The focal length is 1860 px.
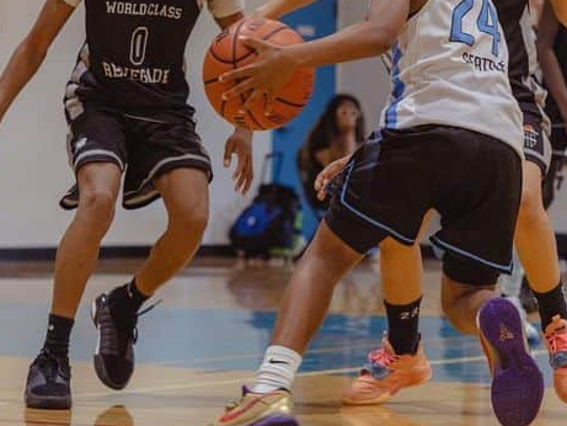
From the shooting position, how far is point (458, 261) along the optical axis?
13.6ft

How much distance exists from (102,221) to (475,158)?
128 centimetres

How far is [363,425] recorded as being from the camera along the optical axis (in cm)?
446

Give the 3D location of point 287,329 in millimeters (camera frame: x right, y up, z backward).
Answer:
(8, -231, -3712)

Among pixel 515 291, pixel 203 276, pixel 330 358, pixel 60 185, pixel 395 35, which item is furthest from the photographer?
pixel 60 185

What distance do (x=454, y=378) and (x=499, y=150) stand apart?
76.5 inches

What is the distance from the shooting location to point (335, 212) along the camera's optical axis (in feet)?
12.5

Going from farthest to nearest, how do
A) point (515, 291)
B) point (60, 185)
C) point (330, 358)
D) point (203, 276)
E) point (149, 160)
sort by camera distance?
1. point (60, 185)
2. point (203, 276)
3. point (515, 291)
4. point (330, 358)
5. point (149, 160)

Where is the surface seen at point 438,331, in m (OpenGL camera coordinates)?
(0.62, -0.48, -7.47)

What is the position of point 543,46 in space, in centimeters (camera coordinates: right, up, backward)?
(95, 61, -679)

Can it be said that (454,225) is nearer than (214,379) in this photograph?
Yes

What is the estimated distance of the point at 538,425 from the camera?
4484 mm

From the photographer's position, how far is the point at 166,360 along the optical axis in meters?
6.10

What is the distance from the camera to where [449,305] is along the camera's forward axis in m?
4.36

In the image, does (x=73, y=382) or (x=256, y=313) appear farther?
(x=256, y=313)

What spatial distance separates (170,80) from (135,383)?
2.95ft

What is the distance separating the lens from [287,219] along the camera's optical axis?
47.6 feet

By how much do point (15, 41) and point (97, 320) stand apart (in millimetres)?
9128

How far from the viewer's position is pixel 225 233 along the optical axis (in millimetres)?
15628

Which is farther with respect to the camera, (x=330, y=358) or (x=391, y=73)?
(x=330, y=358)

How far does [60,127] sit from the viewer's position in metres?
14.5

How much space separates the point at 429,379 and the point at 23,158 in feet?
29.2

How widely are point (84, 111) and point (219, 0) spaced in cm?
47
